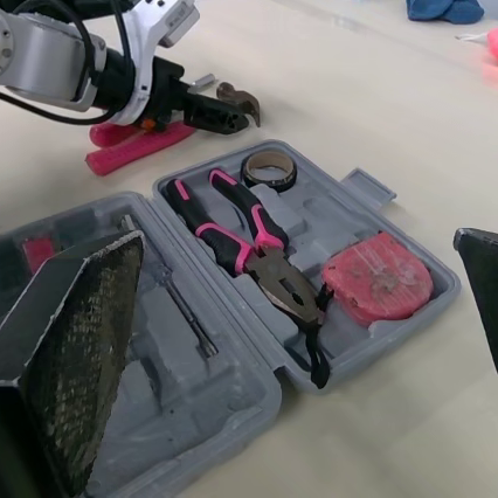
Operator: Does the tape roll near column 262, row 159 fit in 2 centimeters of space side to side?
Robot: no
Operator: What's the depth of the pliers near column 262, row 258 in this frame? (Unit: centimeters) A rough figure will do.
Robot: 28 centimeters
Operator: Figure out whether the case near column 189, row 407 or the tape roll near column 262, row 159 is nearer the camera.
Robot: the case
